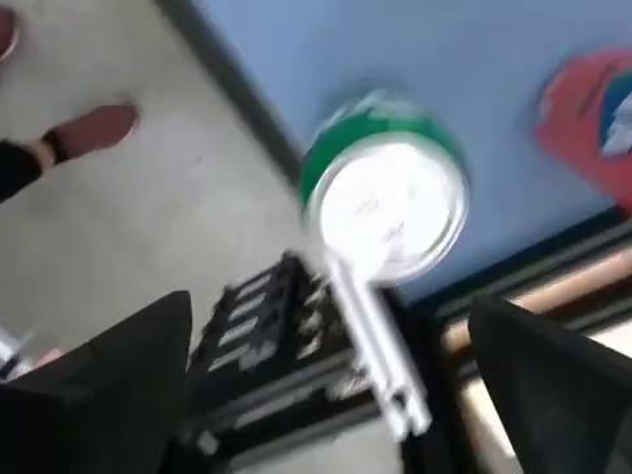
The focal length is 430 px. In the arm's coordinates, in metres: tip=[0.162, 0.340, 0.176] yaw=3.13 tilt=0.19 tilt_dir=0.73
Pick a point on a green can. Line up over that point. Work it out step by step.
Green can: pixel (386, 183)
Going straight down, the gripper lands at: (349, 213)
Gap right in the picture ≈ 0.012 m
Gap up in the picture ≈ 0.013 m
Picture right, in the arm's axes = (cos(yaw), sin(yaw)) = (cos(3.13), sin(3.13)) = (-1.000, 0.012)
Picture up, in the arm's axes = (-sin(yaw), cos(yaw)) = (-0.012, -1.000)
Move = gap right × picture right + gap up × picture up = 0.012 × (-1.000, 0.012) + 0.013 × (-0.012, -1.000) = (-0.012, -0.013) m
New position = tip + move = (0.162, 0.340) + (-0.012, -0.013) = (0.150, 0.327) m
Length of the move = √((-0.012)² + (-0.013)²) = 0.018 m
Lined up to begin with (within 0.02 m)? 0.018 < 0.02, so yes
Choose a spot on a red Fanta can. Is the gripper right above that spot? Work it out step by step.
Red Fanta can: pixel (626, 105)
Going straight down, the gripper lands at: (349, 213)
Gap right in the picture ≈ 0.106 m
Gap up in the picture ≈ 0.036 m
Picture right, in the arm's axes = (cos(yaw), sin(yaw)) = (cos(3.13), sin(3.13)) = (-1.000, 0.012)
Picture up, in the arm's axes = (-sin(yaw), cos(yaw)) = (-0.012, -1.000)
Move = gap right × picture right + gap up × picture up = 0.106 × (-1.000, 0.012) + 0.036 × (-0.012, -1.000) = (-0.106, -0.035) m
New position = tip + move = (0.162, 0.340) + (-0.106, -0.035) = (0.056, 0.305) m
Length of the move = √((-0.106)² + (-0.035)²) = 0.112 m
Lined up (within 0.02 m)? 0.112 ≥ 0.02, so no
